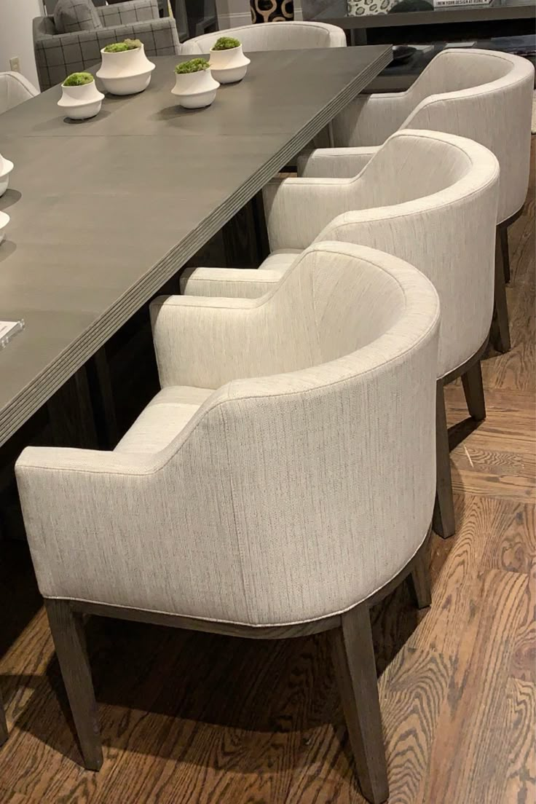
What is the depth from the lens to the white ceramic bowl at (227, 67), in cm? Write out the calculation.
Edge pixels: (208, 61), (250, 61)
True span across the view ≈ 12.9 cm
Span in the image = 250 − 208 = 42 px
Focal length ≈ 960 px
Distance from the camera = focal length × true span ÷ span in the image = 960 × 12.9 ÷ 42 = 294.9 cm
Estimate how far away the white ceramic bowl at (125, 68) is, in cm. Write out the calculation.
Edge pixels: (98, 69), (154, 69)
True span across the view ≈ 16.9 cm
Span in the image = 154 − 98 = 56 px
Distance from the camera = focal length × true span ÷ span in the image = 960 × 16.9 ÷ 56 = 289.7 cm
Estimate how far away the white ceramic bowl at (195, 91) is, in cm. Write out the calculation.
Edge pixels: (172, 88), (218, 88)
True span across the view ≈ 13.0 cm
Span in the image = 218 − 172 = 46 px
Distance from the camera = focal length × true span ÷ span in the image = 960 × 13.0 ÷ 46 = 271.3 cm
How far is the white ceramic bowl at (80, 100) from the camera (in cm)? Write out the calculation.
Edge pixels: (58, 99), (103, 99)
True span across the view ≈ 12.5 cm
Span in the image = 103 − 58 = 45 px
Distance from the camera = focal length × true span ÷ span in the image = 960 × 12.5 ÷ 45 = 266.7 cm
